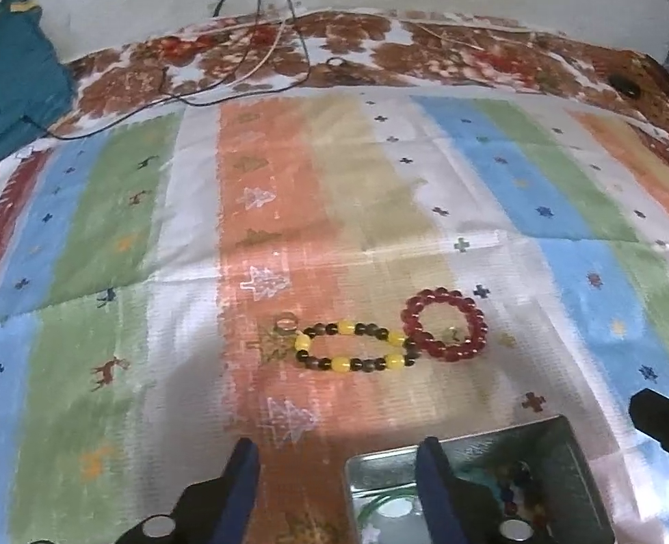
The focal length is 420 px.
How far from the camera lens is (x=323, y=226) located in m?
0.423

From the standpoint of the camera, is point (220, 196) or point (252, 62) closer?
point (220, 196)

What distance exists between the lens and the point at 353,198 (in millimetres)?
457

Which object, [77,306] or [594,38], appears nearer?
[77,306]

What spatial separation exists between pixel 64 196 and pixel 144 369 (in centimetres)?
33.0

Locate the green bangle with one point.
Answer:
[381,501]

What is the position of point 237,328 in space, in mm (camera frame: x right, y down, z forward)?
(-78, 44, 330)

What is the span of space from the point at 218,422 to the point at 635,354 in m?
0.375

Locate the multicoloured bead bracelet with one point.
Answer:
[518,487]

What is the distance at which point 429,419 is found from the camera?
28.2cm

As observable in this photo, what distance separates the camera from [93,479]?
9.09 inches

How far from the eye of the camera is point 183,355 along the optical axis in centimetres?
30.8

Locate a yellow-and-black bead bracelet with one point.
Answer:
(353, 346)

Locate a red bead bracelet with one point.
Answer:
[443, 324]

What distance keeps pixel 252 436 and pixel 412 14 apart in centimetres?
99.2

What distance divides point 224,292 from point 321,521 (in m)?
0.207

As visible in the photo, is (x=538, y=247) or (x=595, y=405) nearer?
(x=595, y=405)

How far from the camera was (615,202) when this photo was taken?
500 mm

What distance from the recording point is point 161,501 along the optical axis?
0.223m

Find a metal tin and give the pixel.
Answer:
[585,497]

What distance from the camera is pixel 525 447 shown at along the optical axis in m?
0.232

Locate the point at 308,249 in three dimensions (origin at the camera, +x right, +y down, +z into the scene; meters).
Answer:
(-0.025, -0.022, 0.397)
